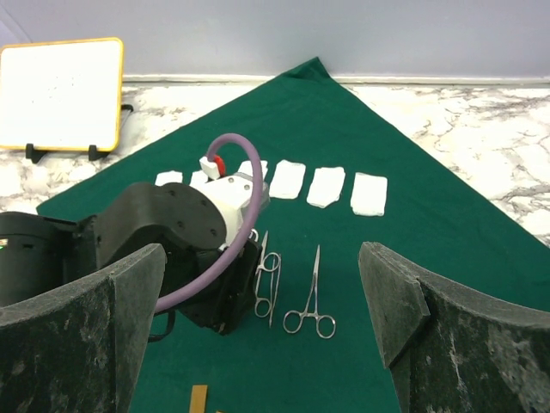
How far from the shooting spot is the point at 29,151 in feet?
2.14

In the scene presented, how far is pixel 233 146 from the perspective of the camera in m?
0.61

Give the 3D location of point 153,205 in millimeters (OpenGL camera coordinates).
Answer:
(-75, 2, -205)

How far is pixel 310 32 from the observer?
616mm

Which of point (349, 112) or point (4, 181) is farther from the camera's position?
point (4, 181)

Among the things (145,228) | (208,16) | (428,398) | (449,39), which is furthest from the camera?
(208,16)

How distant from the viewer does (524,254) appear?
1.390ft

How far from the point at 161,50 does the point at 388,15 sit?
463mm

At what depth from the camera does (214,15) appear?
63.1cm

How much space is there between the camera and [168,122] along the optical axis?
2.242ft

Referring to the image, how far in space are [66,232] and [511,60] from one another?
707 millimetres

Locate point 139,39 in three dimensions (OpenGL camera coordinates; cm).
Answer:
(-29.1, 35.9, -71.2)

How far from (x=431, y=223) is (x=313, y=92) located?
0.34 m

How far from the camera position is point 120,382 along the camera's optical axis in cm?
10.5

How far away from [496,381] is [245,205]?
0.24 meters

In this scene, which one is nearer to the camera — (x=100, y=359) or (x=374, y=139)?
(x=100, y=359)

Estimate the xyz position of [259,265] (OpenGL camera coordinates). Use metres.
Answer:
(-0.023, -0.080, -0.478)

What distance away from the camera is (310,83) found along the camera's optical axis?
0.66 metres

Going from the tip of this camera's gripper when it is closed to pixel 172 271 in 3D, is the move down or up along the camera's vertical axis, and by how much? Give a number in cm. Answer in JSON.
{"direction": "down", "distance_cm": 2.3}

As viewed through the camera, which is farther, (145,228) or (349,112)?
(349,112)

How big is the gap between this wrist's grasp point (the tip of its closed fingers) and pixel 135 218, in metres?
0.09

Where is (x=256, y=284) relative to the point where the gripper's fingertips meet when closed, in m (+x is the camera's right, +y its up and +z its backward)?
(-0.021, -0.086, -0.314)

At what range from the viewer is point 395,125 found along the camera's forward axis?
1.906 feet

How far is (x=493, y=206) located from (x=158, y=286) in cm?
48.2

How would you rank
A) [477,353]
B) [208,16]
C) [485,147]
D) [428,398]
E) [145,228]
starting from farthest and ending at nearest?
[208,16]
[485,147]
[145,228]
[428,398]
[477,353]

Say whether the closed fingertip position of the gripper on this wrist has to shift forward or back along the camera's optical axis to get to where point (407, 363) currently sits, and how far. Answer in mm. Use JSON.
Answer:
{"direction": "back", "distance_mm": 50}

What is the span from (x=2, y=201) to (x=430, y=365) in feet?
2.61
